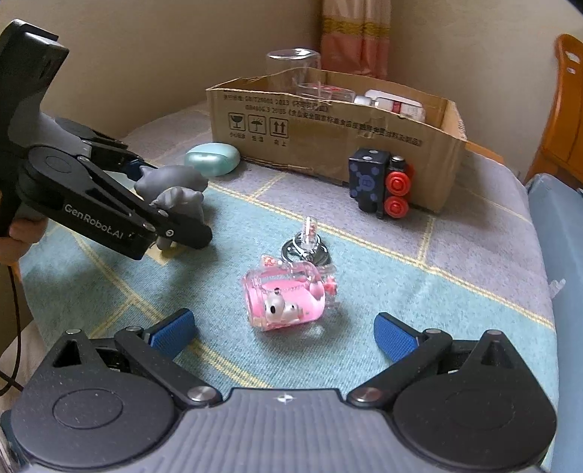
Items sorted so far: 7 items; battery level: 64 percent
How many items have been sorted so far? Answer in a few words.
7 items
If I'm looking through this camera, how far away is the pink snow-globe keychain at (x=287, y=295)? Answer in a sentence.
Its depth is about 12.1 centimeters.
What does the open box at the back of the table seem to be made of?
It seems to be made of brown cardboard.
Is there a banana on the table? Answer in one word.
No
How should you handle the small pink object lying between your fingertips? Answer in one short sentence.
Close your fingers gently around its sides and lift it slowly without squeezing hard.
